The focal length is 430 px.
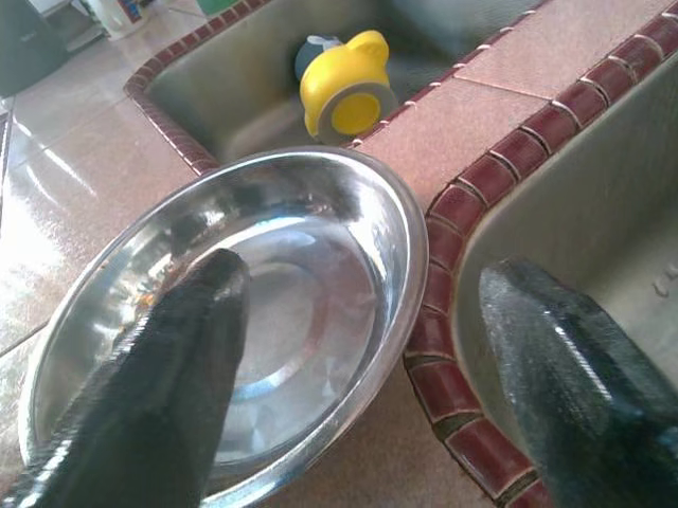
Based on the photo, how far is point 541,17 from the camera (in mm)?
248

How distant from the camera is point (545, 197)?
7.61 inches

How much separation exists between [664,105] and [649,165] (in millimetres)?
35

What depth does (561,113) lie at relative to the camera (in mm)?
188

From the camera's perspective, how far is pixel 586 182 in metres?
0.207

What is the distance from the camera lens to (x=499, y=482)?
10.7 centimetres

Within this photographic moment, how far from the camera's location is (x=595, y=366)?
0.062 meters

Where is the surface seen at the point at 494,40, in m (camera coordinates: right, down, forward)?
(0.092, -0.122, 0.250)

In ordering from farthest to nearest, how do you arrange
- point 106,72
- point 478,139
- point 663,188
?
point 106,72 → point 663,188 → point 478,139

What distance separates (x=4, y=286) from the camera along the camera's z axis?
26.6 cm

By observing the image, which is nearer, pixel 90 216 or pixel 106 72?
pixel 90 216

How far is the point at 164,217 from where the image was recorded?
0.196 metres

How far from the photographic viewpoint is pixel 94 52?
2.274ft

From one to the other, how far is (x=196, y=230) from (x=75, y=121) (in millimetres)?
360

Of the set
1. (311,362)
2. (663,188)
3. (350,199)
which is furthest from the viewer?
(663,188)

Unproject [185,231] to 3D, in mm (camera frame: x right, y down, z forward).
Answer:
(-72, -8, 201)

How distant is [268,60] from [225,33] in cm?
6.5

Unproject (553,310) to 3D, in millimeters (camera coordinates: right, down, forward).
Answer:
(37, 11, 73)

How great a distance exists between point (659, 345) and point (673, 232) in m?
0.081

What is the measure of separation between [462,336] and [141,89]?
46.3cm

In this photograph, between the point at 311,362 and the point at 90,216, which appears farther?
the point at 90,216

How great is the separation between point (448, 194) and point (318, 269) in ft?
0.205

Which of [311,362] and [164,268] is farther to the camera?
[164,268]
